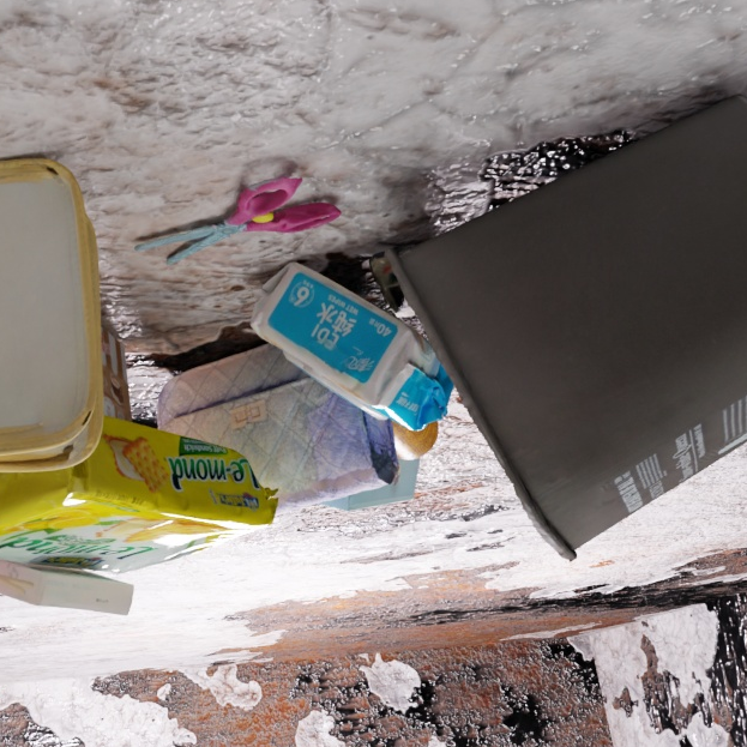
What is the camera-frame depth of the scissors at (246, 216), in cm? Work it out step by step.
Edge pixels: (138, 250), (327, 202)
Real size across the view ≈ 12.2 cm
Apparent size = √((327 − 138)² + (250 − 202)²) = 195 px
Focal length ≈ 1100 px
Distance from the camera = focal length × real size / apparent size = 1100 × 12.2 / 195 = 68.8 cm
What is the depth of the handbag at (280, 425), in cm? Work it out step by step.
Edge pixels: (185, 372), (377, 492)
Real size across the view ≈ 18.1 cm
Apparent size = √((377 − 185)² + (492 − 372)²) = 226 px
Distance from the camera = focal length × real size / apparent size = 1100 × 18.1 / 226 = 88.1 cm
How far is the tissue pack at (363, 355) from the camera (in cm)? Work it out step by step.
Edge pixels: (264, 289), (447, 404)
Real size across the view ≈ 14.9 cm
Apparent size = √((447 − 264)² + (404 − 289)²) = 216 px
Distance from the camera = focal length × real size / apparent size = 1100 × 14.9 / 216 = 75.9 cm
